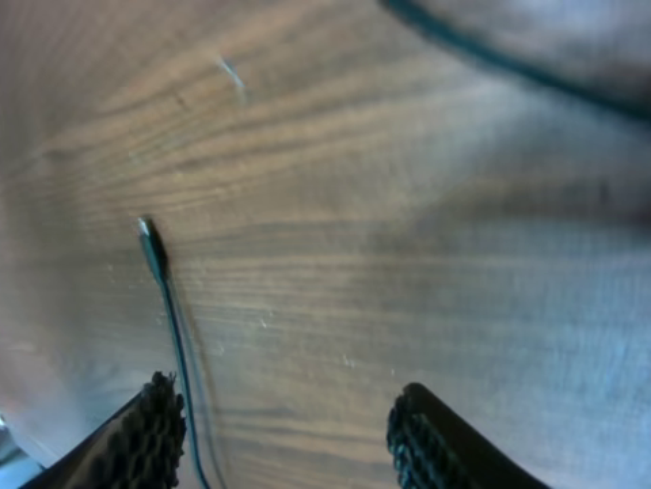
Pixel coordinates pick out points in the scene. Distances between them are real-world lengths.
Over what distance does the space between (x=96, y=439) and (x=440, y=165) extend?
3.99 inches

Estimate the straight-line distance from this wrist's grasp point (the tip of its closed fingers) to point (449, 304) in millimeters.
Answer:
63

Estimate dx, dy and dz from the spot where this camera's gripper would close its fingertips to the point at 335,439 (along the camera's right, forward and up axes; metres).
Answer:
(0.010, 0.104, -0.053)

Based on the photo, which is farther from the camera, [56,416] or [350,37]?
[56,416]

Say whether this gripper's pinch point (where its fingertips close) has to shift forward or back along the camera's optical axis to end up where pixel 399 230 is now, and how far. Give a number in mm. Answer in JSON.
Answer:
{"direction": "forward", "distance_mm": 43}

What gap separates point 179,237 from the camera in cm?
20.8

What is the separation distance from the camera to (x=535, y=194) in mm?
112

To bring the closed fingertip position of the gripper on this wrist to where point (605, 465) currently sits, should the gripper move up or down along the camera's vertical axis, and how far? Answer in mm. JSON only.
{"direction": "down", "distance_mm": 28}

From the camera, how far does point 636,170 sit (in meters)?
0.098

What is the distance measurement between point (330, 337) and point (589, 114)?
11.4 centimetres

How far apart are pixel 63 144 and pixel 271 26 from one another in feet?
0.561

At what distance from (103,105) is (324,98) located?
12.8 centimetres

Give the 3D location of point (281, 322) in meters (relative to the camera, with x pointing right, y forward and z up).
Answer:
(-0.019, 0.188, -0.033)

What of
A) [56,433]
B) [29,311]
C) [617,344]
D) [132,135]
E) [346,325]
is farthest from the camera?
[56,433]

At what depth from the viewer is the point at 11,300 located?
17.17 inches

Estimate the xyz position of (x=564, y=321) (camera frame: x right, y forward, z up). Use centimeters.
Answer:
(6.3, 12.0, -2.0)

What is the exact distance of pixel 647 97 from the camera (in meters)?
0.092

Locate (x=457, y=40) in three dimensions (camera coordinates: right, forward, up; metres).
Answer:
(0.032, 0.108, 0.049)

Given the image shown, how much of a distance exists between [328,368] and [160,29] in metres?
0.149

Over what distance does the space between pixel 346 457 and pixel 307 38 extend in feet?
0.564

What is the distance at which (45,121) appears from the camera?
0.799 feet

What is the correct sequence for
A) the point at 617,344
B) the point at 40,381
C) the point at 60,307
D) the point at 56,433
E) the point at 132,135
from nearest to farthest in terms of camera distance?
the point at 617,344
the point at 132,135
the point at 60,307
the point at 40,381
the point at 56,433

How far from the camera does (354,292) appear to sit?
0.519ft

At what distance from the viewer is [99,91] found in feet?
0.660

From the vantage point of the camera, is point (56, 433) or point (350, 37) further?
point (56, 433)

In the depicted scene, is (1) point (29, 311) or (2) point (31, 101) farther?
(1) point (29, 311)

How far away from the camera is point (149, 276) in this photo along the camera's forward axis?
24.0 cm
